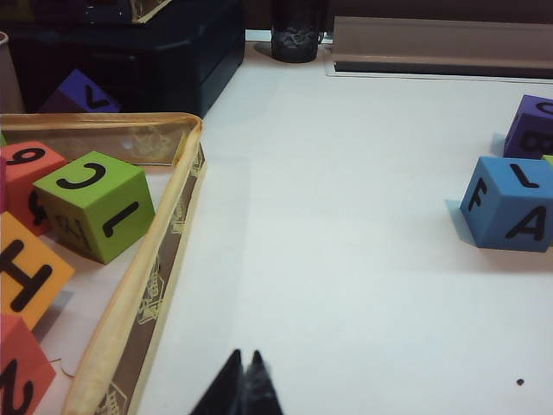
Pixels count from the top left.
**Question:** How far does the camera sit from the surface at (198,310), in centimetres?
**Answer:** 25.1 cm

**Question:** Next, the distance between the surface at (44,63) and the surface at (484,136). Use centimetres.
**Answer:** 46.9 cm

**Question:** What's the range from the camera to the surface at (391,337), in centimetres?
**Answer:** 23.8 cm

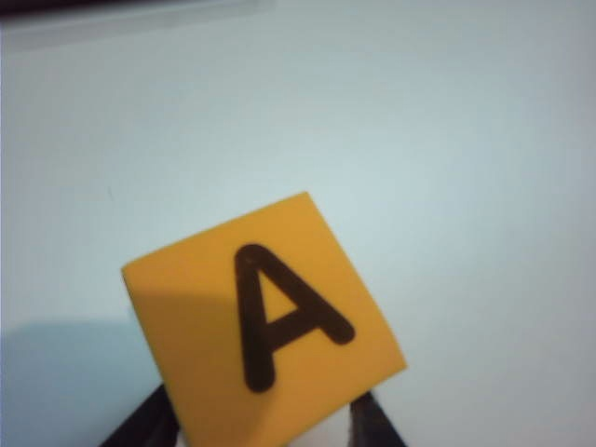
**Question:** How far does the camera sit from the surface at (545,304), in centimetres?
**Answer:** 19.9 cm

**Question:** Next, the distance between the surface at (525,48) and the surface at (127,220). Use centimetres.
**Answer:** 26.6 cm

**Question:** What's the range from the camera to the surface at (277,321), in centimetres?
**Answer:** 8.6 cm

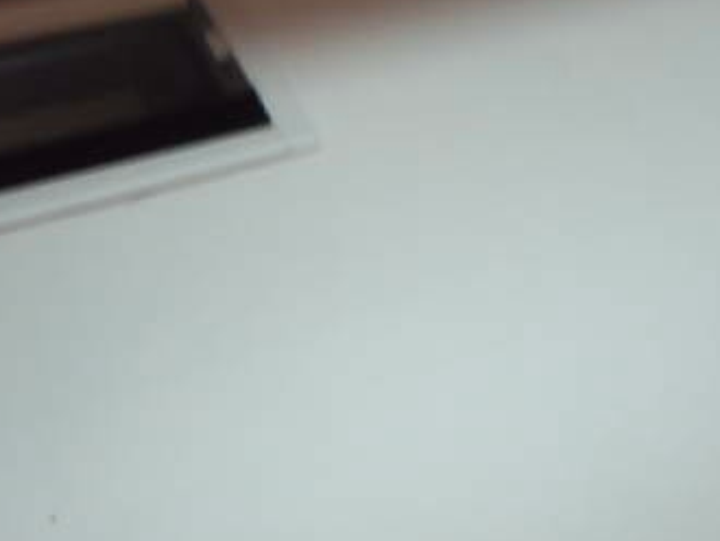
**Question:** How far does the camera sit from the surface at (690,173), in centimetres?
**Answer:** 34.2 cm

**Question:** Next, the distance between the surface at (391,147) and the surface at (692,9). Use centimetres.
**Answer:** 14.7 cm

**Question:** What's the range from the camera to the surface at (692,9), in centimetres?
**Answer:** 39.6 cm

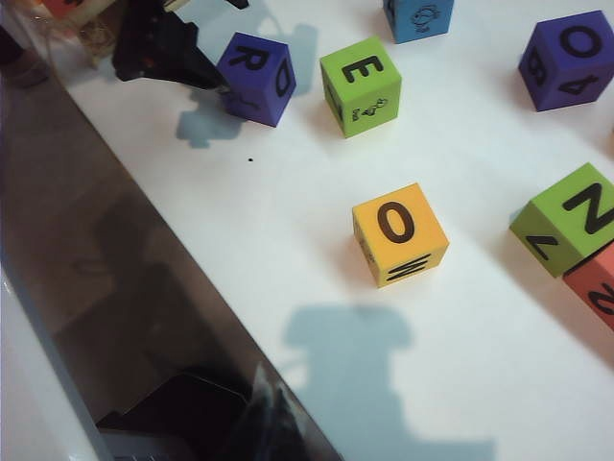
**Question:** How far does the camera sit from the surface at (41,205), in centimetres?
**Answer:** 133.4 cm

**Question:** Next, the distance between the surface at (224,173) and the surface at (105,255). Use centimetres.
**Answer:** 101.1 cm

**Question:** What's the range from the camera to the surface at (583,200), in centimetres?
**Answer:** 28.6 cm

